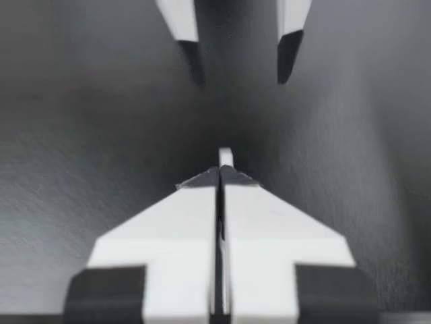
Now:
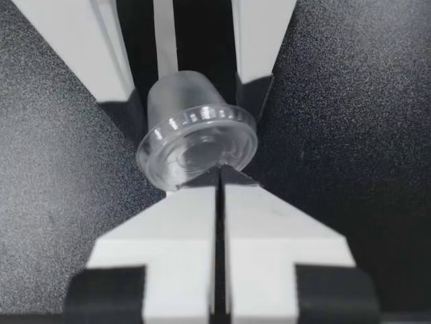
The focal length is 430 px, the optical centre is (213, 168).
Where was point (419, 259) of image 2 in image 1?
out of view
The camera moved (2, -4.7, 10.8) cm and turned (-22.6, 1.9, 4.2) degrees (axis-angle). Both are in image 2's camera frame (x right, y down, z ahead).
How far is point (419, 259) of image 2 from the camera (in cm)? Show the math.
Same point in image 1: out of view, so can't triangulate
Depth ≈ 16.7 cm
